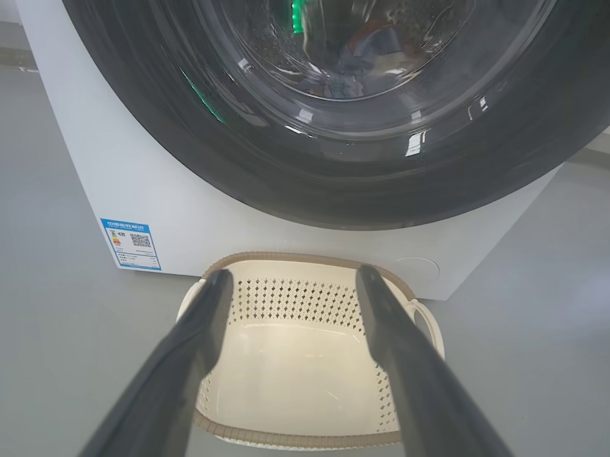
> Point to the blue label, then give the depth in cm.
(131, 245), 45.7 cm
> Need the closer of the spot at pixel (284, 219) and the spot at pixel (440, 280) to the camera.
the spot at pixel (284, 219)
> How much more distant from the viewpoint is the spot at pixel (273, 373) than the washing machine door @ (341, 183)?
about 11.5 cm
> More than 18 cm between the camera and the basket @ (290, 374)?
yes
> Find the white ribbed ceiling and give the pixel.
no white ribbed ceiling in this image
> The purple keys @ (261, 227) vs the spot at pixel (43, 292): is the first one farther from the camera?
no purple keys in view
